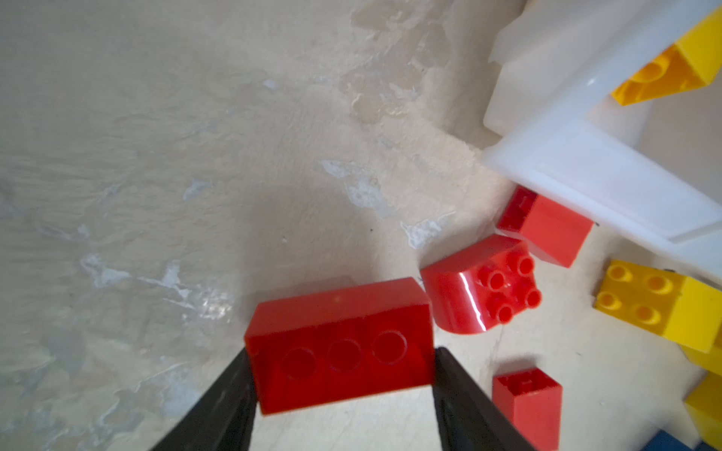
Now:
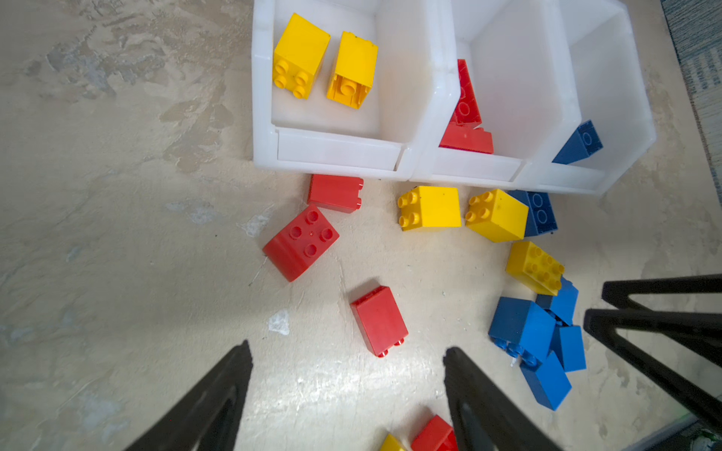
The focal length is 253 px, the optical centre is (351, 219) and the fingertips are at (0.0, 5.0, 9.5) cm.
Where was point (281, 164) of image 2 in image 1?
[531, 175]
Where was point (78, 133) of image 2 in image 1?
[236, 1]
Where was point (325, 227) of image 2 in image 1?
[532, 287]
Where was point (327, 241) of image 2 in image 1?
[528, 307]
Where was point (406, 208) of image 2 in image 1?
[630, 288]
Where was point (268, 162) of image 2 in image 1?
[515, 166]
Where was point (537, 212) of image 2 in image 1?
out of view
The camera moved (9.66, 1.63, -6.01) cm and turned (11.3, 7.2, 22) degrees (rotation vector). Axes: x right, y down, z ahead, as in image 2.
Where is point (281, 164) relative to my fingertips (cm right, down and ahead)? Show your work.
Same point in image 1: (531, 175)
Lens distortion: small
Without the rotation = (531, 175) rotated by (-11.3, -7.2, -22) degrees = (465, 174)
Shift in x = 465 - 281 = 184 px
Pixels from centre = 465 - 351 = 114 px
Depth = (focal length * move right - pixels from centre * move ahead) / shift = (253 * 9.66 - 114 * (-6.01)) / 184 = (2443.98 - (-685.14)) / 184 = 3129.12 / 184 = 17.0 cm
Right of the camera ~ -4.7 cm
Down from the camera ~ -3.5 cm
From the fingertips = (right, down, depth) - fingertips = (-4.7, -3.5, 17.0) - (0.0, 5.0, 9.5) = (-4.7, -8.5, 7.5) cm
Between the fingers? no
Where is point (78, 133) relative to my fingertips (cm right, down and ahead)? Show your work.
Same point in image 1: (236, 1)
Lens distortion: small
Without the rotation = (236, 1) rotated by (-11.3, -7.2, -22) degrees = (149, 121)
Shift in x = 149 - 78 = 71 px
Pixels from centre = 149 - 351 = -202 px
Depth = (focal length * move right - pixels from centre * move ahead) / shift = (253 * 9.66 - (-202) * (-6.01)) / 71 = (2443.98 - 1214.02) / 71 = 1229.96 / 71 = 17.3 cm
Right of the camera ~ -18.8 cm
Down from the camera ~ -5.6 cm
From the fingertips = (right, down, depth) - fingertips = (-18.8, -5.6, 17.3) - (0.0, 5.0, 9.5) = (-18.8, -10.6, 7.8) cm
Between the fingers? no
